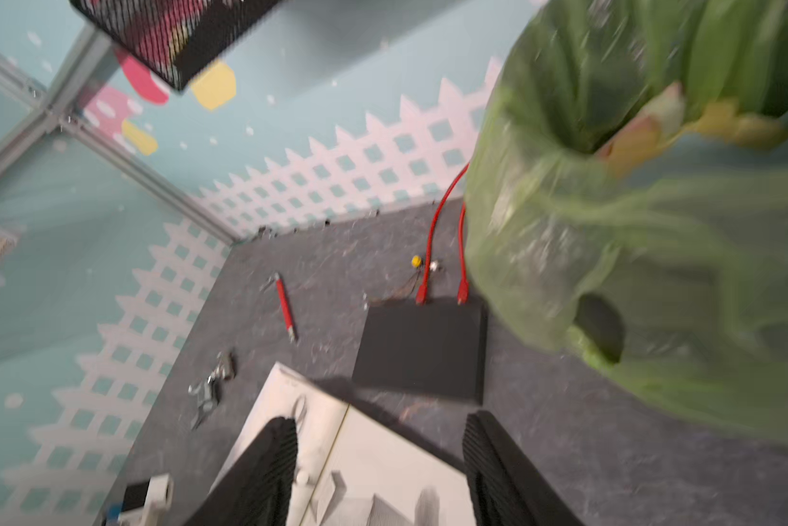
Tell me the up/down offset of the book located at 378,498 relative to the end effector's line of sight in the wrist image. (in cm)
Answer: Moving 26.7 cm down aligns it.
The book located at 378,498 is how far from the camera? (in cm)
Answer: Depth: 33.1 cm.
